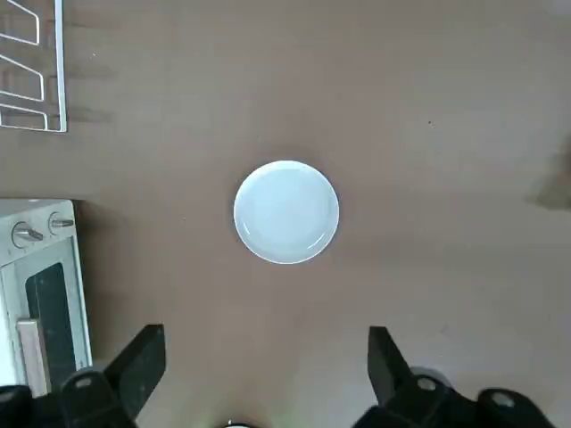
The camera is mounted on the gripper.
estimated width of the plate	19 centimeters
